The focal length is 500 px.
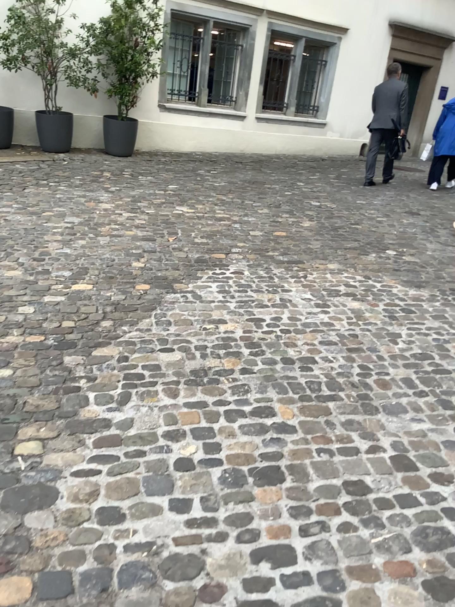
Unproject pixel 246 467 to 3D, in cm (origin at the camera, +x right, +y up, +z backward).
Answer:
(7, -62, -183)

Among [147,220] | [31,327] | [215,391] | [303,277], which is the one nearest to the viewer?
[215,391]

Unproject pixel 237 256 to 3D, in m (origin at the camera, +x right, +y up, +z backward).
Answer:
(0.08, 0.32, -4.00)

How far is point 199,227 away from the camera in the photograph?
4.65 m

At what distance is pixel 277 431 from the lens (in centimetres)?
203

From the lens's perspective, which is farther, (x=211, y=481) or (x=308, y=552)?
(x=211, y=481)

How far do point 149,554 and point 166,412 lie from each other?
0.68 meters

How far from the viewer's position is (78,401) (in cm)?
212

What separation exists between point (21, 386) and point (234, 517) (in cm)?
113

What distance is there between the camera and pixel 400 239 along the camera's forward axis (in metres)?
4.91

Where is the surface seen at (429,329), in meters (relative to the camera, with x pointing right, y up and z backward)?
(1.22, -0.20, -3.04)

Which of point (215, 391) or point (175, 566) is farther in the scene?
point (215, 391)

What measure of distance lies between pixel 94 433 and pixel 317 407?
0.95 meters

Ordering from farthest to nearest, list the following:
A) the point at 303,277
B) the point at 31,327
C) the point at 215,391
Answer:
the point at 303,277, the point at 31,327, the point at 215,391

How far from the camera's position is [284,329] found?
2.88 metres

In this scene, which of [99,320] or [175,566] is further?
[99,320]

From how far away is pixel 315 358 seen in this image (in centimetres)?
262

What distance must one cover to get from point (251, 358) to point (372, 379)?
60cm

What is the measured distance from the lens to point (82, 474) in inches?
68.1

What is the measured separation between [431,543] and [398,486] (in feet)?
0.81

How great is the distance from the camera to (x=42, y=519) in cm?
155

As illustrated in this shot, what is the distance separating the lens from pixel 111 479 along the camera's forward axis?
172 cm

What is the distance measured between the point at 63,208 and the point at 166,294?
7.30 ft
